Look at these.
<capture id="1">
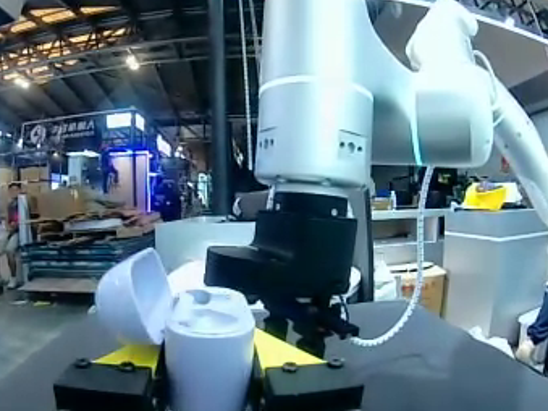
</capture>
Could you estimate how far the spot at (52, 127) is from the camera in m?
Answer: 4.81 m
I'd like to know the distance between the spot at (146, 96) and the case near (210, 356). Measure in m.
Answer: 6.00 m
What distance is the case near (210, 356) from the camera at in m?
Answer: 0.08 m
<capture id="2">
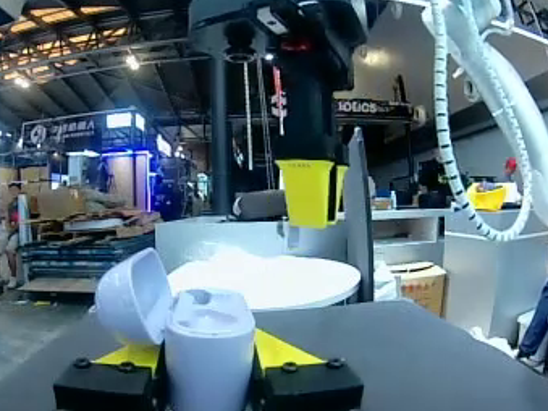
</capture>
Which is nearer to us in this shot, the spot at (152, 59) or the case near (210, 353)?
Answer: the case near (210, 353)
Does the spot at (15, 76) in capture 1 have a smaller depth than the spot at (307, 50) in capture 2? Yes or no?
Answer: no
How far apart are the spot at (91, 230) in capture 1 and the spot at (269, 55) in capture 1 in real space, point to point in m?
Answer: 2.88 m
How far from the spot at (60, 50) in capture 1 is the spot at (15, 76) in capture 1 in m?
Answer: 1.05 m
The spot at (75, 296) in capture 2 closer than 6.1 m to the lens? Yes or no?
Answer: yes
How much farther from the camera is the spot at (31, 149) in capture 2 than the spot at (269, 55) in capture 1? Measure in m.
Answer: 4.32 m
